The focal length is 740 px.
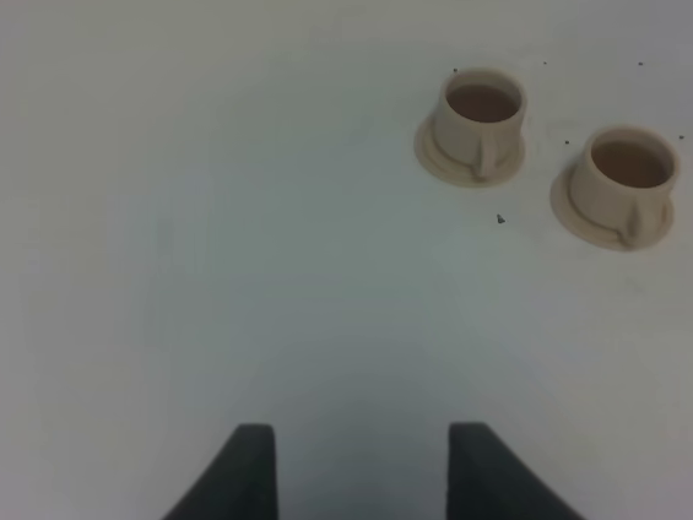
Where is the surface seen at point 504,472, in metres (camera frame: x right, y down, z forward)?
(0.022, 0.029, 0.103)

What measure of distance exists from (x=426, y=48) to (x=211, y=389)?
0.306m

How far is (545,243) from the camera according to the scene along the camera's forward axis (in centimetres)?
45.0

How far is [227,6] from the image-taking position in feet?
1.901

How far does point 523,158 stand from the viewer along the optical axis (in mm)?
487

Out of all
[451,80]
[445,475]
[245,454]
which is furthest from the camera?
[451,80]

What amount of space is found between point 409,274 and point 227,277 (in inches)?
4.18

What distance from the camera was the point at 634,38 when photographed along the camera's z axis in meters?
0.563

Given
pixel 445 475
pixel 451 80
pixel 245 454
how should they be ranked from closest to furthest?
pixel 245 454 → pixel 445 475 → pixel 451 80

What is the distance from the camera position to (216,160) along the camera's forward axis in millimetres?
487

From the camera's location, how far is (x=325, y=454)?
37.2 centimetres

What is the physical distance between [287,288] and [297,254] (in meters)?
0.025

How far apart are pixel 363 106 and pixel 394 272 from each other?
0.142 metres

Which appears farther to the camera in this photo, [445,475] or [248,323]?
[248,323]

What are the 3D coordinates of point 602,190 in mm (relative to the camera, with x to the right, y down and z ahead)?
(144, -39, 420)

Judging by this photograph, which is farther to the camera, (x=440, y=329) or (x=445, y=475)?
(x=440, y=329)

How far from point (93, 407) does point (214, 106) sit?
227 millimetres

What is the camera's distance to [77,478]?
36.5 cm

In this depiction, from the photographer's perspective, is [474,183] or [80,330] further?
[474,183]

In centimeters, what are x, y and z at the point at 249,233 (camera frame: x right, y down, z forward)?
(-5.9, -1.6, 45.2)

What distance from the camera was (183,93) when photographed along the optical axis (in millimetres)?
523

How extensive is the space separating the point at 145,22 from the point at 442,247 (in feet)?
0.972

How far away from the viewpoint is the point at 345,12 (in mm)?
577
